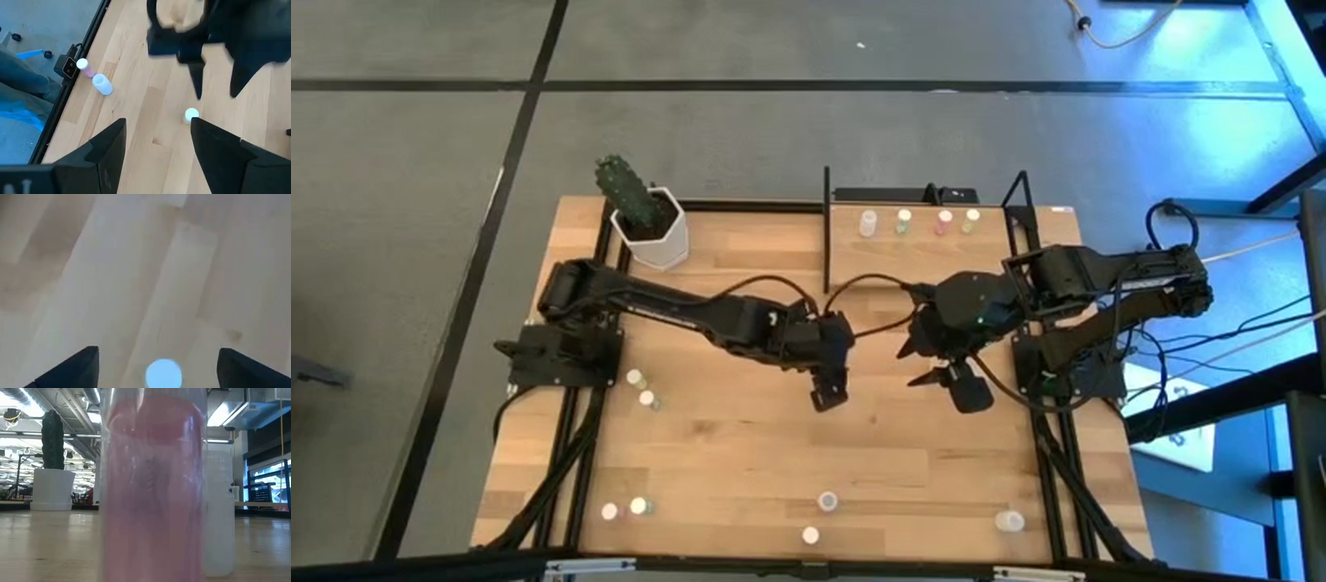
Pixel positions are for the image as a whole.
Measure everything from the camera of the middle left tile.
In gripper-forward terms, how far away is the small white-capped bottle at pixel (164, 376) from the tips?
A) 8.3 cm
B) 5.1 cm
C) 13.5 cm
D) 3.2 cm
C)
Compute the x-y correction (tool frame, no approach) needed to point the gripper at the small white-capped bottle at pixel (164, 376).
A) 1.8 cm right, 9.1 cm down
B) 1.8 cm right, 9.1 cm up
A)
